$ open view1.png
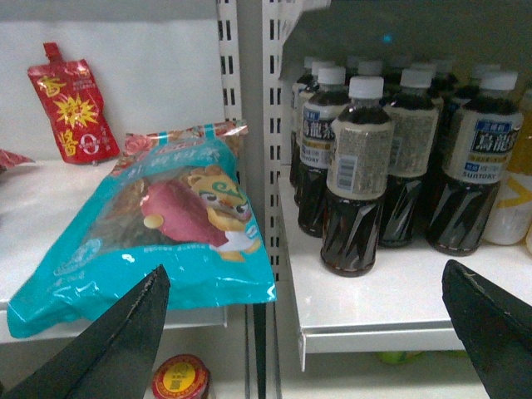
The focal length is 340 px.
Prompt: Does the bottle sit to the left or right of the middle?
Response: right

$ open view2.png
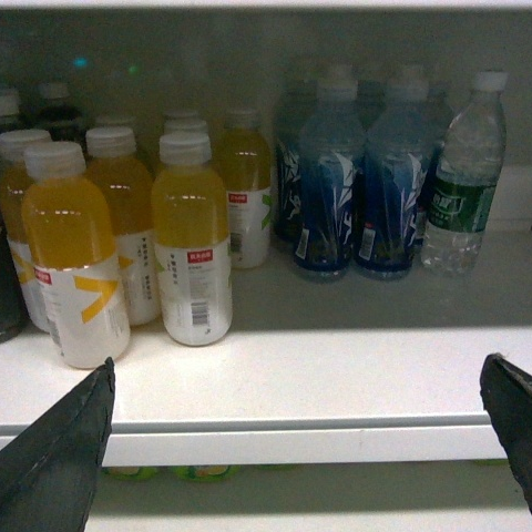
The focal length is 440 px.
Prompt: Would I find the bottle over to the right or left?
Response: right

